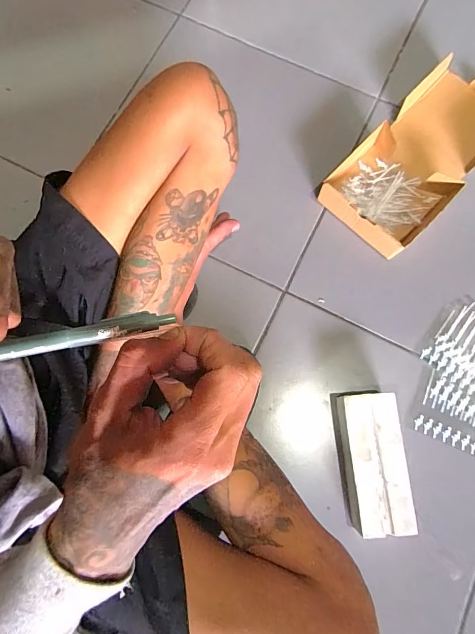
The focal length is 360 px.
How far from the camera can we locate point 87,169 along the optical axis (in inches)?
16.46

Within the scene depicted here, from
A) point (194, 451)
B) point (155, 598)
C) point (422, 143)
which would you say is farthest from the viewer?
point (422, 143)

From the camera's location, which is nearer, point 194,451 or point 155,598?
point 194,451

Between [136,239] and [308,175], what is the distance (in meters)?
0.34

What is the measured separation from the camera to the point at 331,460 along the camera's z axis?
0.52m

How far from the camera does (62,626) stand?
0.637ft

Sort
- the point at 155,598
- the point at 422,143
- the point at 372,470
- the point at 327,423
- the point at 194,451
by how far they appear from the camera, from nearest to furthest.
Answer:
the point at 194,451 < the point at 155,598 < the point at 372,470 < the point at 327,423 < the point at 422,143

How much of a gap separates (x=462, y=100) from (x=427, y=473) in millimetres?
622

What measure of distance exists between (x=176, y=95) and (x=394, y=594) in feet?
2.20

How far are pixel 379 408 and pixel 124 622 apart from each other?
0.38 metres

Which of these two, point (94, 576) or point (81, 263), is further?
point (81, 263)

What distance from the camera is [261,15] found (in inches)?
26.78

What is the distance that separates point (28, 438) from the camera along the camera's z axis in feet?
1.18

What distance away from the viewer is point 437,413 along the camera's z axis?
1.729 ft

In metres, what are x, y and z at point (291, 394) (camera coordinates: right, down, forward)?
(0.080, 0.116, 0.537)

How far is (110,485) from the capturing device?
17.6cm

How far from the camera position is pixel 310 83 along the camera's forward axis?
652mm

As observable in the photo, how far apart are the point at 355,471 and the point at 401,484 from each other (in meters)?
0.06

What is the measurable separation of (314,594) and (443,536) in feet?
0.80

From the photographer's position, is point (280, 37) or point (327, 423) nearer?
point (327, 423)

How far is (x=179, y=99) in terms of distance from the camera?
1.265 ft

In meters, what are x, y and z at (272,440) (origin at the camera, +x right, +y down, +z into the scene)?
(0.050, 0.178, 0.517)

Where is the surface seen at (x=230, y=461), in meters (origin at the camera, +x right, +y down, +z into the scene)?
(-0.004, 0.074, 0.185)
